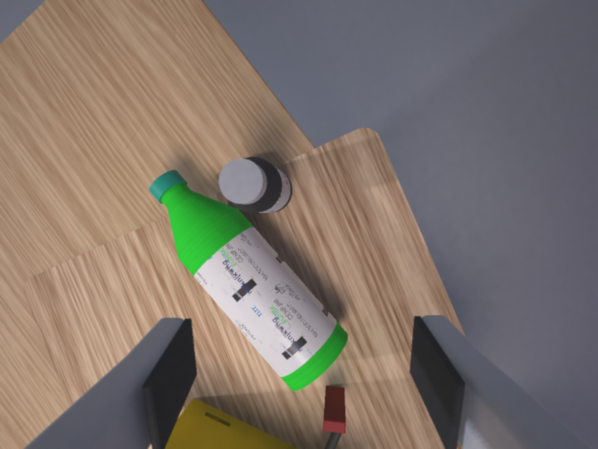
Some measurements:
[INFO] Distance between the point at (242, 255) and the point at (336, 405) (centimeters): 15.6
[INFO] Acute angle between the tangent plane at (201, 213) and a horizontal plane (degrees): 40
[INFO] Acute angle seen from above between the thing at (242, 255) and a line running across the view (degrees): 48
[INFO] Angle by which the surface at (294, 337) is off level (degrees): 14
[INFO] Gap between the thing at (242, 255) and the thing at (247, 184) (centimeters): 0.8
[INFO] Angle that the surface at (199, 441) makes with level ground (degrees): 90
